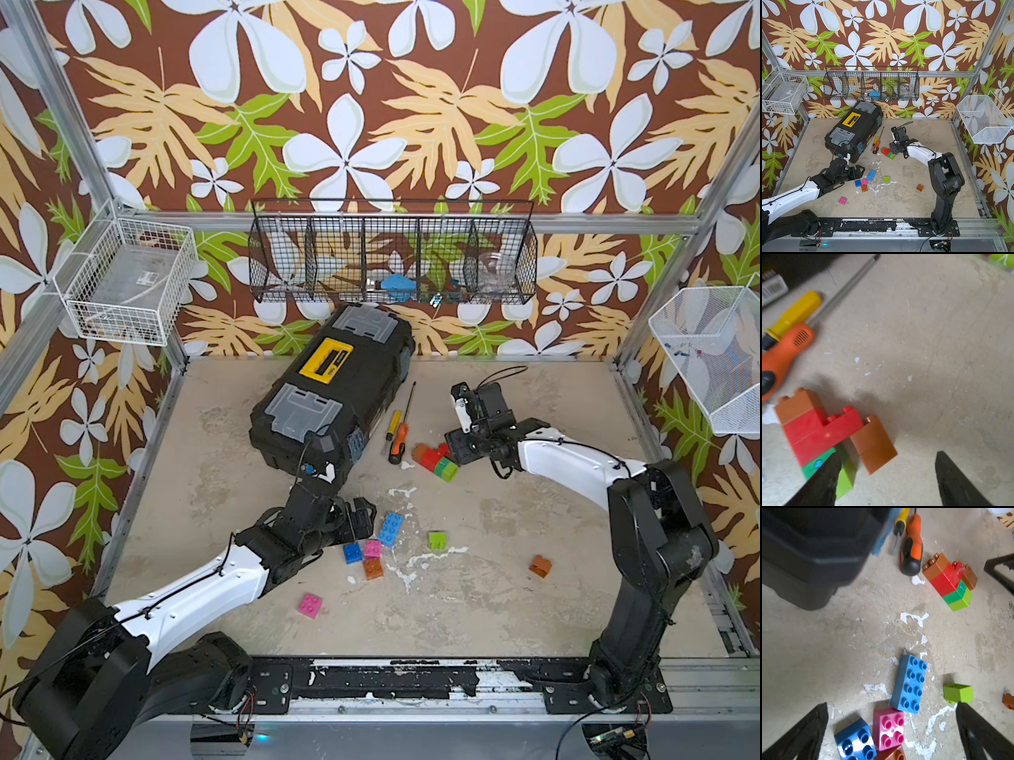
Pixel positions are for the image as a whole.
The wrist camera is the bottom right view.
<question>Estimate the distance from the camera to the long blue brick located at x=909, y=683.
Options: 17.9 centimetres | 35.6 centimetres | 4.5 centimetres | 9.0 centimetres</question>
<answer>17.9 centimetres</answer>
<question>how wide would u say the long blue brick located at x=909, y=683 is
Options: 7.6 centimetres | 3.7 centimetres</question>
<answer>3.7 centimetres</answer>
